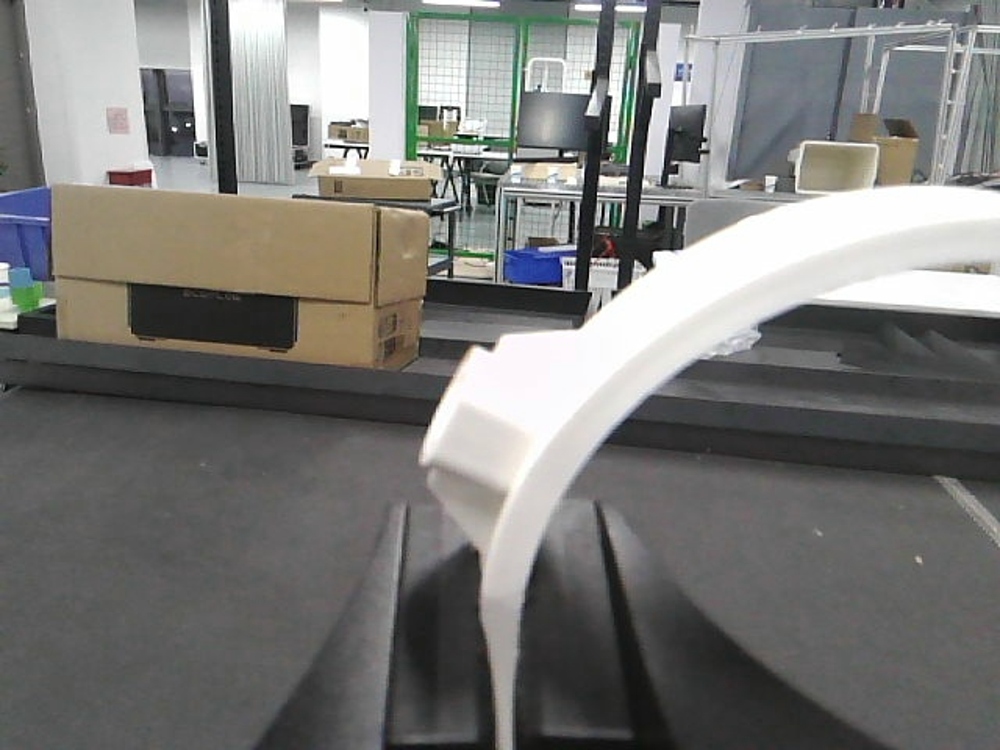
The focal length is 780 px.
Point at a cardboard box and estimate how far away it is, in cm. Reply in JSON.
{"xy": [317, 282], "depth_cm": 102.5}
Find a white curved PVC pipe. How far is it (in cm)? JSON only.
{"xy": [525, 410], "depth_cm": 8.4}
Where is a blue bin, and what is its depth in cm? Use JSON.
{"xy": [33, 233], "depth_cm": 163.6}
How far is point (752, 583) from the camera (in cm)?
73.1
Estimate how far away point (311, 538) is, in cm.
77.5
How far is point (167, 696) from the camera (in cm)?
57.5
